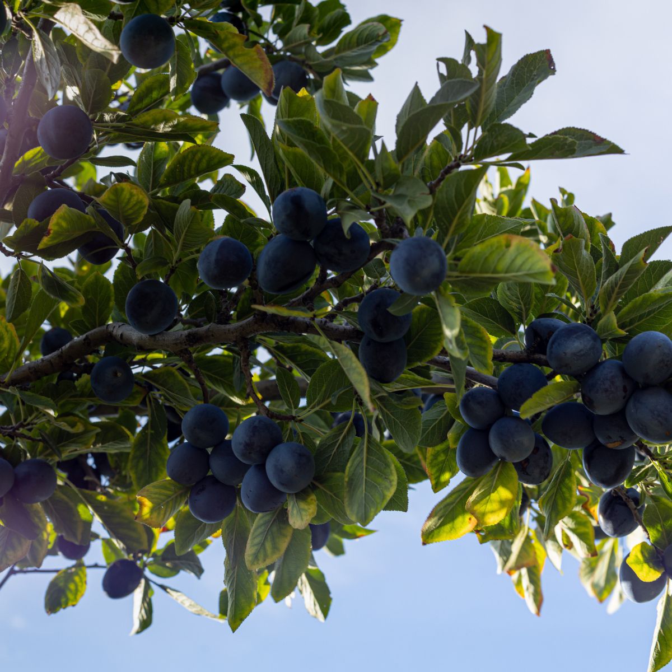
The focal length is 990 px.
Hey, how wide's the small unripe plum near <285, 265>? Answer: 3 cm
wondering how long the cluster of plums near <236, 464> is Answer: 8 cm
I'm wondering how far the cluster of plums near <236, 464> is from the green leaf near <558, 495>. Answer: 18 cm
